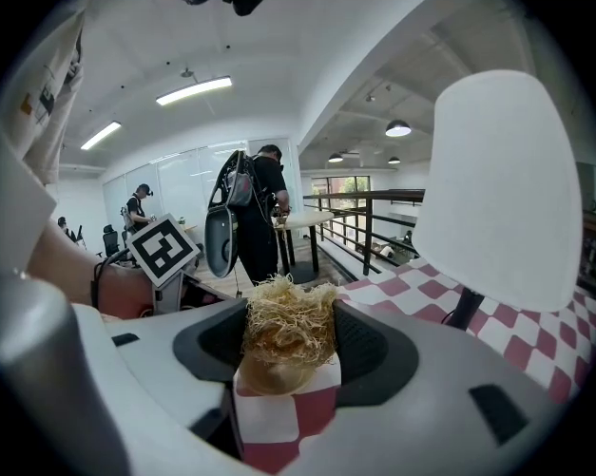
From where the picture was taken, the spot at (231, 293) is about 167cm away.
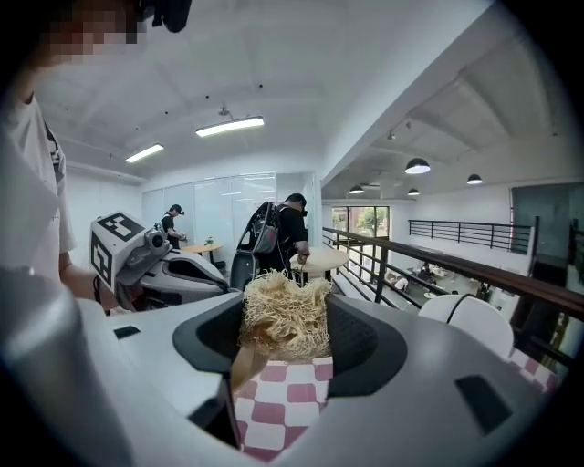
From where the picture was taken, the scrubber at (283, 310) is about 7cm away.
